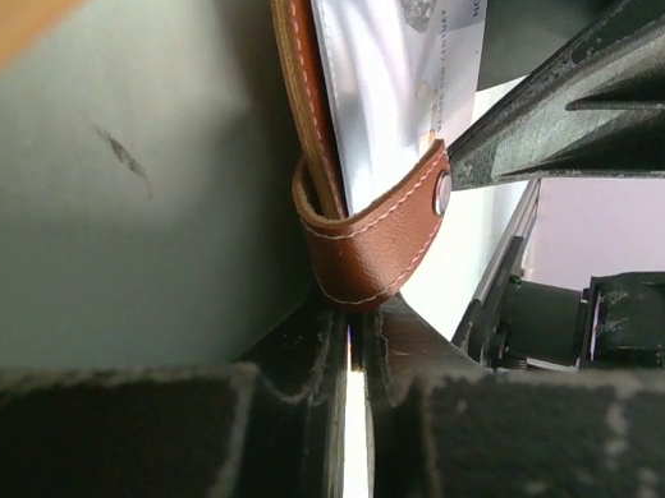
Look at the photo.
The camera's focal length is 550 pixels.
From the fingertips, the distance to the card holder near 299,49 comes to 3 in.
